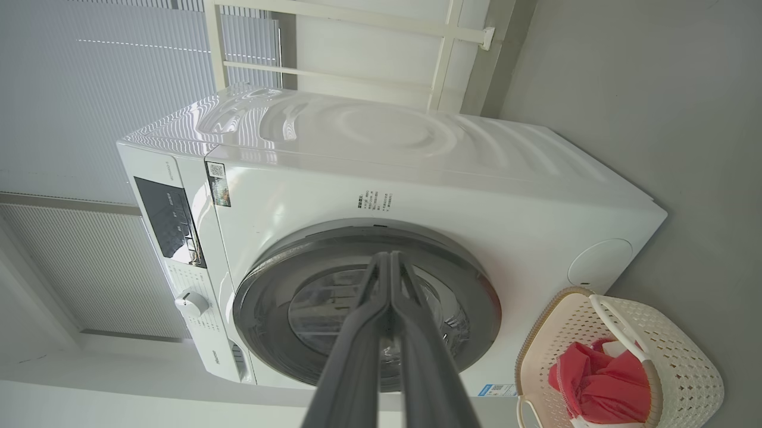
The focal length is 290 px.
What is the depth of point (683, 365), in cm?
30.9
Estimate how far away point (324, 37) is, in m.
1.067
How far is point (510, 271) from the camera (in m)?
0.487
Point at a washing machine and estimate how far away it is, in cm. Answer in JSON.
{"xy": [292, 182], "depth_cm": 40.7}
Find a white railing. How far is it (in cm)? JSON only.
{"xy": [400, 21], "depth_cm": 97.8}
